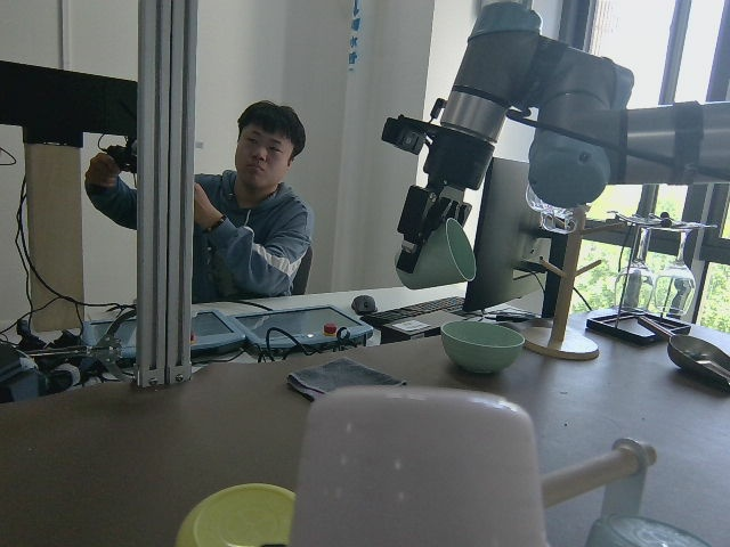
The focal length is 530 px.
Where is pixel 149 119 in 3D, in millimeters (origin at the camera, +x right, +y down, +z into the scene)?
(-248, -182, 610)

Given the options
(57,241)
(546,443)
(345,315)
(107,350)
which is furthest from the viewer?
(345,315)

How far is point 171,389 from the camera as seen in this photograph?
681mm

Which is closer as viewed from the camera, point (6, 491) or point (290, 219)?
point (6, 491)

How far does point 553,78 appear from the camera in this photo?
1.905 ft

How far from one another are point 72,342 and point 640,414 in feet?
3.023

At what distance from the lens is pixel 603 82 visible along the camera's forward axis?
561 millimetres

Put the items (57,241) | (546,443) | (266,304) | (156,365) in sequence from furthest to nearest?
1. (266,304)
2. (57,241)
3. (156,365)
4. (546,443)

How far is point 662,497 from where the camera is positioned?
1.785 feet

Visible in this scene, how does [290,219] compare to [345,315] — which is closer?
[345,315]

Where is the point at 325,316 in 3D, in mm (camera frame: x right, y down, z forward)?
(-99, 99, 1320)

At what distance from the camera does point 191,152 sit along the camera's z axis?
0.646 m

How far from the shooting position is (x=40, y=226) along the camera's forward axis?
43.06 inches

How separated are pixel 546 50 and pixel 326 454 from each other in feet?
1.845

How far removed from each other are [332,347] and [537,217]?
21.84 inches

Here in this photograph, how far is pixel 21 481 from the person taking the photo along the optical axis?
47.8 centimetres

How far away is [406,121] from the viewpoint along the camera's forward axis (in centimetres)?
65.4

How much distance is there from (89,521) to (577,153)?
1.858 ft

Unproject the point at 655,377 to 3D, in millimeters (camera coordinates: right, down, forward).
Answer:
(486, 170, 890)

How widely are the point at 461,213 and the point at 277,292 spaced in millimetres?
920

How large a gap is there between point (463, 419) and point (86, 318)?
131.3cm

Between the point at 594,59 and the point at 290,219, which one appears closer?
the point at 594,59

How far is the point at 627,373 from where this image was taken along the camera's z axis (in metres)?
0.904
